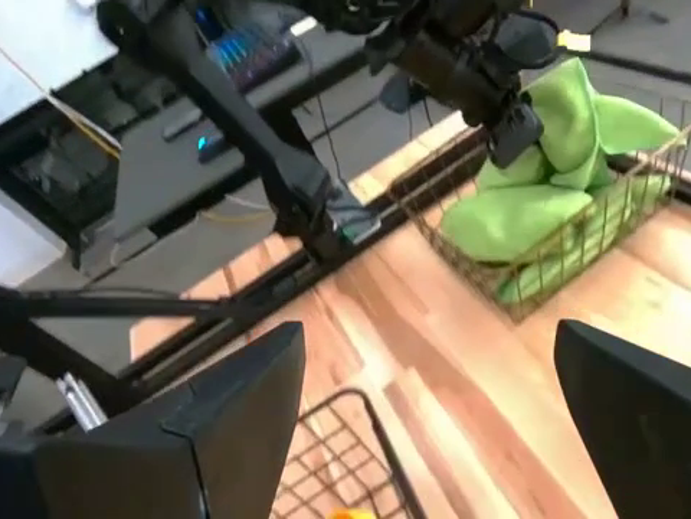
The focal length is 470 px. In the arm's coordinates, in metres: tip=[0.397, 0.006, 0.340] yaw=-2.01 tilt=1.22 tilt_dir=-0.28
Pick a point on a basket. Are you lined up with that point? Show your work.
Basket: pixel (566, 257)
Where the gripper would land, going straight down: below the picture
Gap right in the picture ≈ 0.068 m
Gap up in the picture ≈ 0.315 m
Picture right, in the arm's axes = (cos(yaw), sin(yaw)) = (cos(-2.01), sin(-2.01)) = (-0.425, -0.905)
Picture up, in the arm's axes = (-sin(yaw), cos(yaw)) = (0.905, -0.425)
Move = gap right · picture right + gap up · picture up = 0.068 · (-0.425, -0.905) + 0.315 · (0.905, -0.425) = (0.256, -0.195) m
New position = tip + move = (0.397, 0.006) + (0.256, -0.195) = (0.653, -0.189) m
Distance to move = √(0.256² + (-0.195)²) = 0.322 m
Lined up (within 0.02 m)? 0.322 ≥ 0.02, so no
